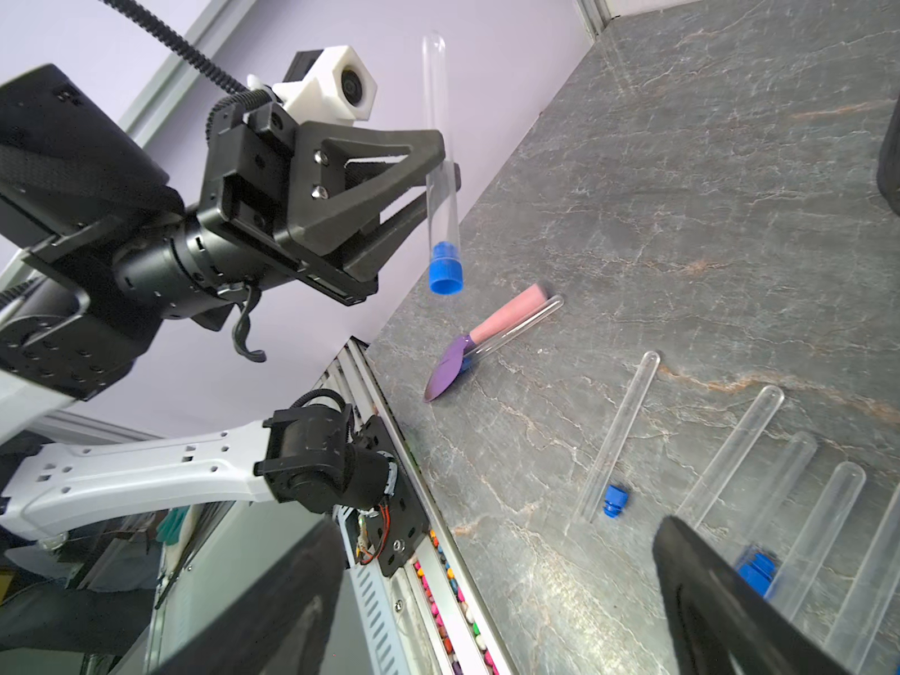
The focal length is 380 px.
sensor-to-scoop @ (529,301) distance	43.9 centimeters.
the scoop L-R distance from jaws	3.5 centimeters to the right.
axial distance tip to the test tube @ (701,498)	13.0 centimeters.
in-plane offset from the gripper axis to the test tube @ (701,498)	14.5 centimeters to the right and 13.4 centimeters down.
